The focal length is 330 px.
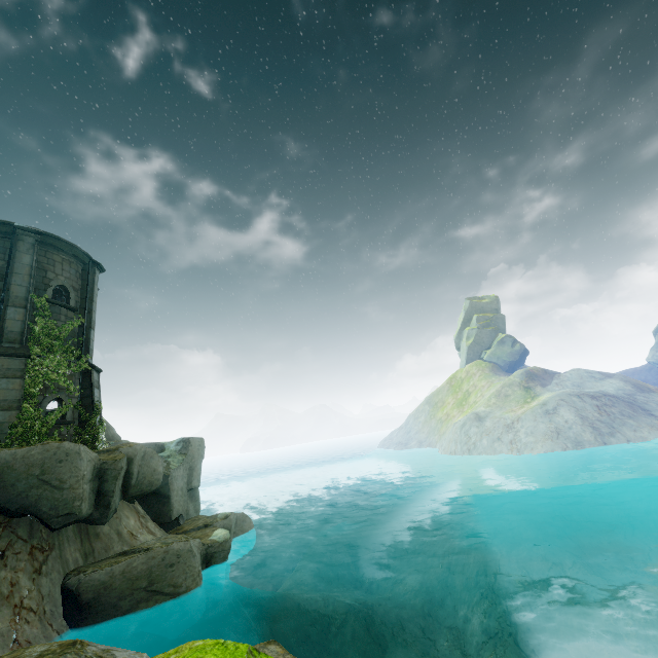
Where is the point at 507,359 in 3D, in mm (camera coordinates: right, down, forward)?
(29668, 5044, 54719)

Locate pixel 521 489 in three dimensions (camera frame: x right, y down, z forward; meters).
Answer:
(14.19, 11.84, 24.22)

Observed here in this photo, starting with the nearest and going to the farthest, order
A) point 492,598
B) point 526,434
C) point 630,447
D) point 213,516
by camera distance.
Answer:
point 213,516 → point 492,598 → point 630,447 → point 526,434

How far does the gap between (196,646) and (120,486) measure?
14256 millimetres

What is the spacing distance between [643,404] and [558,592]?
2198 centimetres

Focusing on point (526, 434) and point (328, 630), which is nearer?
point (328, 630)

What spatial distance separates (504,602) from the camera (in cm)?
1833

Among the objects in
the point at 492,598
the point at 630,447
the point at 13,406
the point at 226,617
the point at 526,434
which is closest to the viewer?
the point at 13,406

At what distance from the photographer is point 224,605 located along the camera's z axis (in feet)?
43.9

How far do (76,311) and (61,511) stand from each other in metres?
9.22

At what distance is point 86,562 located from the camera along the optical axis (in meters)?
11.0

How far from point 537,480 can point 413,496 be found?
1560cm

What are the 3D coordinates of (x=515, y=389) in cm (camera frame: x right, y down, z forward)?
(2157, 695, 3803)

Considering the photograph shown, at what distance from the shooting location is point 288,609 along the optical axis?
18516 millimetres

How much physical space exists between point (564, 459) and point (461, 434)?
10815mm

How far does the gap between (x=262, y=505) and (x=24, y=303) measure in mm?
49941

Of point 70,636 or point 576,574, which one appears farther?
point 576,574

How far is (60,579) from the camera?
10133mm

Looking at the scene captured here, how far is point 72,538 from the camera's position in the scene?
11.1 m

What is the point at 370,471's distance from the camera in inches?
2048

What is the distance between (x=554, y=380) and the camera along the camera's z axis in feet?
123

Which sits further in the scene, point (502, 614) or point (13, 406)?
point (502, 614)

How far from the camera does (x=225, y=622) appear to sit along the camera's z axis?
12695mm
